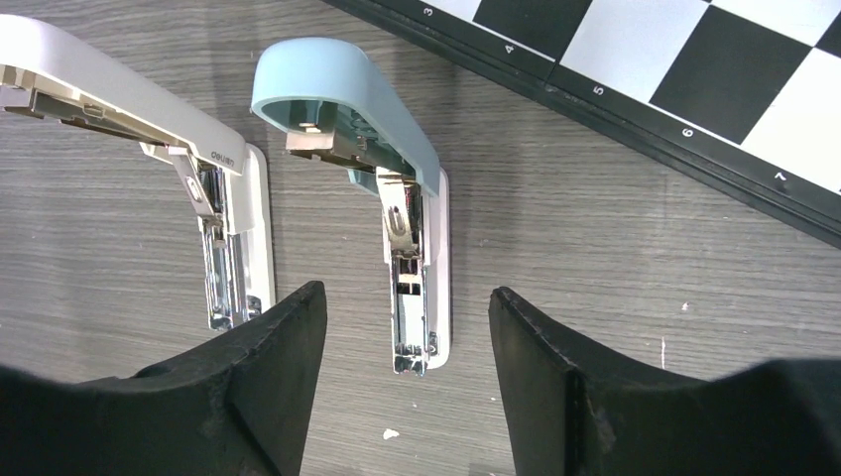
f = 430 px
Which way is the white stapler at pixel <222, 238>, left or right of the gripper jaws? Answer: Left.
can u tell if the chessboard at pixel <683, 89> is left or right of gripper Answer: Right.
Tell me the along-axis distance from the gripper's tips to the chessboard at pixel <683, 89>. Answer: 5.7cm.
Give the lateral move that would center the gripper on the light-blue-lidded stapler at pixel <402, 188>. Answer: Left by 0.2cm.
